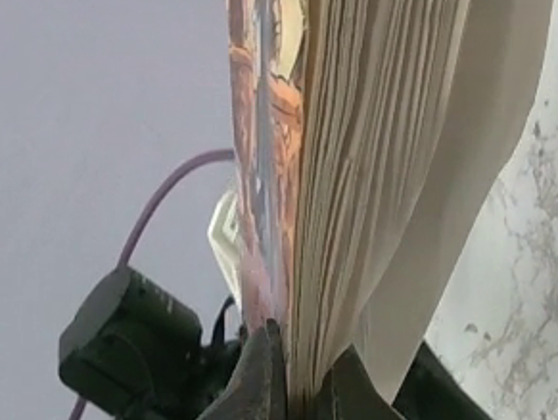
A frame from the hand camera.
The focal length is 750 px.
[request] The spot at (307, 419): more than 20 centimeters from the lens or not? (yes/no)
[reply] No
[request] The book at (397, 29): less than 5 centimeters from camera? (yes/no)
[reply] No
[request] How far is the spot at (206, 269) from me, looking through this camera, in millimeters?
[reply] Somewhere near 888 millimeters.
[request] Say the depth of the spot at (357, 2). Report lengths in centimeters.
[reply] Maybe 10.7 centimeters.
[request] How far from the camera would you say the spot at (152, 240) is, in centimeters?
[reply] Looks like 87.1 centimeters.
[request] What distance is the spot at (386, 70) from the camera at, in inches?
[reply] About 4.4 inches.
